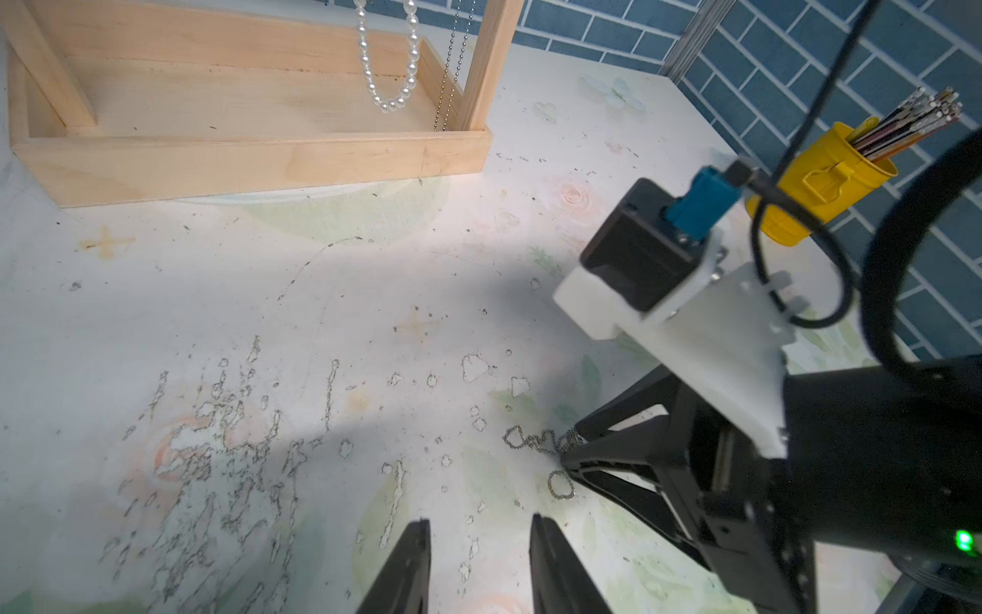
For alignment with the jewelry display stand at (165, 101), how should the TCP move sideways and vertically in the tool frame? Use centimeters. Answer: 23 centimetres to the left, then 11 centimetres up
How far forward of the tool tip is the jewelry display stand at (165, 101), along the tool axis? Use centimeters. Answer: 24 centimetres
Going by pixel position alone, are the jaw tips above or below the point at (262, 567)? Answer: above
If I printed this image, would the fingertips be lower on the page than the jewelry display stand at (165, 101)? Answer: yes
